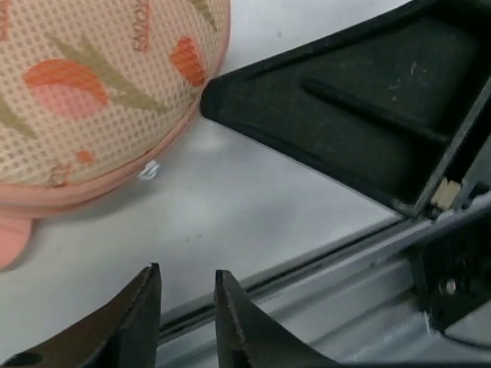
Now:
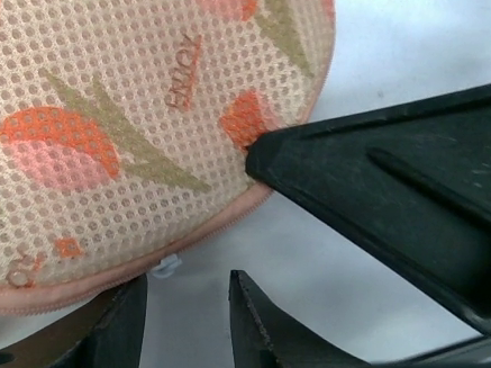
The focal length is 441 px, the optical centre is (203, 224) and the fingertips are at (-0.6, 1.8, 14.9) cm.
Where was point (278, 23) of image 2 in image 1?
out of view
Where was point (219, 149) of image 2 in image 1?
[172, 78]
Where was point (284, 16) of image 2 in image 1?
out of view
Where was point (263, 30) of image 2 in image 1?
out of view
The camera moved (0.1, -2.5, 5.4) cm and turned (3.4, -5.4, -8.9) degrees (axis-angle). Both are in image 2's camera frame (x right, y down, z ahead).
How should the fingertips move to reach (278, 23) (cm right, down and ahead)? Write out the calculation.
Same point in image 1: out of view, so can't triangulate
Depth: about 13.4 cm
Right of the camera = (x - centre x) * depth / focal length = (278 - 203) * 13.4 / 441 = 2.3 cm
Down from the camera = (y - centre y) * depth / focal length = (23 - 224) * 13.4 / 441 = -6.1 cm
Offset = (right, down, depth) - fingertips = (2.3, -6.1, 13.4) - (-0.6, 1.8, 14.9) = (2.9, -7.9, -1.5) cm
Between the fingers? no
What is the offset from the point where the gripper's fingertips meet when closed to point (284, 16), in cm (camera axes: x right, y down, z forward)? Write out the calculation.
Same point in image 1: out of view, so can't triangulate
Depth: about 13.5 cm
Right of the camera = (x - centre x) * depth / focal length = (284 - 203) * 13.5 / 441 = 2.5 cm
Down from the camera = (y - centre y) * depth / focal length = (16 - 224) * 13.5 / 441 = -6.4 cm
Offset = (right, down, depth) - fingertips = (2.5, -6.4, 13.5) - (-0.6, 1.8, 14.9) = (3.1, -8.2, -1.4) cm
Between the fingers? no
